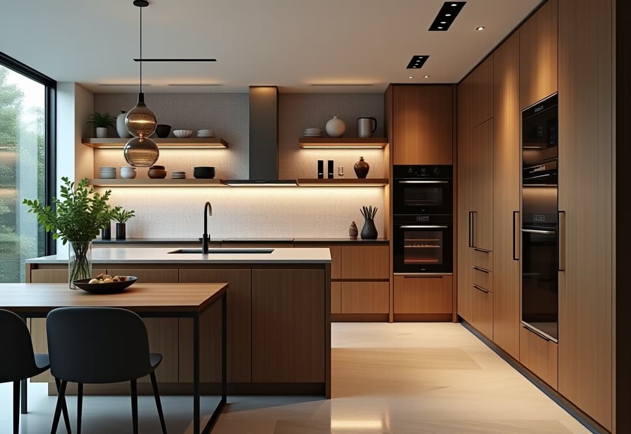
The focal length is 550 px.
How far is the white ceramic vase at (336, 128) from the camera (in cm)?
621.1
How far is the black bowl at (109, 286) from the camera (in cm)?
300.6
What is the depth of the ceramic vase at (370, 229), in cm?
625.0
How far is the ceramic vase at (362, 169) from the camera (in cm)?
622.7
